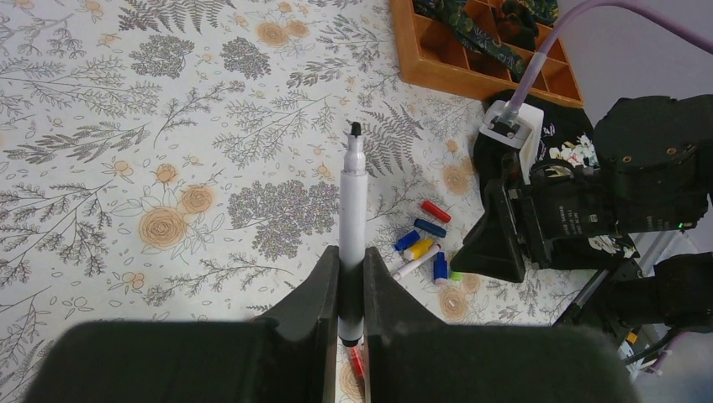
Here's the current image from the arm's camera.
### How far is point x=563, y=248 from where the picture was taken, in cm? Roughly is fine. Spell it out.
fifty-one centimetres

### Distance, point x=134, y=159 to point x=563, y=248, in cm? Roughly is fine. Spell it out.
fifty-four centimetres

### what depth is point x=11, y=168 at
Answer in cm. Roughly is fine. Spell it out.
thirty centimetres

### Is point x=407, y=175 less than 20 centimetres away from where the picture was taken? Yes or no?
no

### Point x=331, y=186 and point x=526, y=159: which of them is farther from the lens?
point x=331, y=186

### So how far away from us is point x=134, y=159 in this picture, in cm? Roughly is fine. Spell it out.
thirty-five centimetres

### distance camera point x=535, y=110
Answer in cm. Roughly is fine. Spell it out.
thirty-two centimetres

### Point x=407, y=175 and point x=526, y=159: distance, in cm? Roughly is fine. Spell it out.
seventeen centimetres

